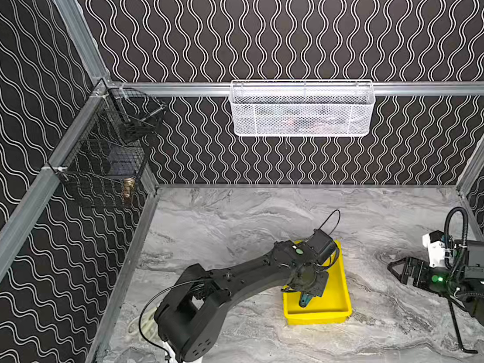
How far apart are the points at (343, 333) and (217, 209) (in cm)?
59.9
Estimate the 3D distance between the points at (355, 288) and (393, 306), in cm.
11.5
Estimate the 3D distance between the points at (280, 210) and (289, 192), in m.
0.09
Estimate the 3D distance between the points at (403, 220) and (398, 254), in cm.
14.7
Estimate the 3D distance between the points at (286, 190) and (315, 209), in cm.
14.7
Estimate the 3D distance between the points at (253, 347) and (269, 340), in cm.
4.4
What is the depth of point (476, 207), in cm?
119.7
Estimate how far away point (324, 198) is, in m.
1.20
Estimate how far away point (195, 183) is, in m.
1.27
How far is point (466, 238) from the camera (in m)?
0.67
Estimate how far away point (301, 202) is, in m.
1.19
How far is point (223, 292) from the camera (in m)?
0.49
